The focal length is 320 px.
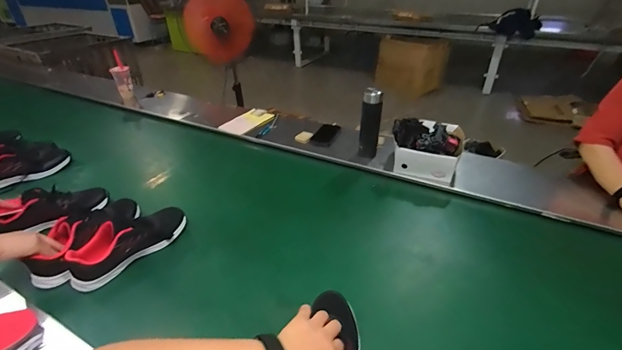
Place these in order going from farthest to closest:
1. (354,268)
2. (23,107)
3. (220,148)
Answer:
(23,107) > (220,148) > (354,268)

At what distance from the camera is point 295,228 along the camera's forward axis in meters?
0.791

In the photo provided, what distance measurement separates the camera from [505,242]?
0.785 meters

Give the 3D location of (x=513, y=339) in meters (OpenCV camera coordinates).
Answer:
(0.393, 0.318, 0.626)

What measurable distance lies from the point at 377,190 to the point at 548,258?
0.445 metres

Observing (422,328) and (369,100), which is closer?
(422,328)

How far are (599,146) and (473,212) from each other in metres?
0.415

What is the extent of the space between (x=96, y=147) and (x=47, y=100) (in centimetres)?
81.6

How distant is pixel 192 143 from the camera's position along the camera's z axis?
3.927 ft

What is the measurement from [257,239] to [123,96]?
1255 millimetres

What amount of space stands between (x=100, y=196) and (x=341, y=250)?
26.44 inches

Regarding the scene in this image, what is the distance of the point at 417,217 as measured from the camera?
90.7cm

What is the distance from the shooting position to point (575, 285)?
647mm

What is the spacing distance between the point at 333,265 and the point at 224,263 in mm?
249

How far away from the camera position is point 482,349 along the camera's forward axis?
62.0 centimetres

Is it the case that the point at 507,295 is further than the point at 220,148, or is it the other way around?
the point at 220,148

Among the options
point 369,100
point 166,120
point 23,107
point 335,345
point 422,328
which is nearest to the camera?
point 335,345

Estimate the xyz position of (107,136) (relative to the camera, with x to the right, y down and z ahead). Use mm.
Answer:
(-809, -153, 1285)

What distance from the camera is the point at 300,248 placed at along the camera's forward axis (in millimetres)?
754

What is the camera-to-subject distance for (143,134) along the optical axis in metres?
1.297

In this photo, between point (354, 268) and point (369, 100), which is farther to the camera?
point (369, 100)

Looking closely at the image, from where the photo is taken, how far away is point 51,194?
831 millimetres

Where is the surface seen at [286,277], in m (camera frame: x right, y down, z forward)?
(-0.054, 0.228, 0.715)
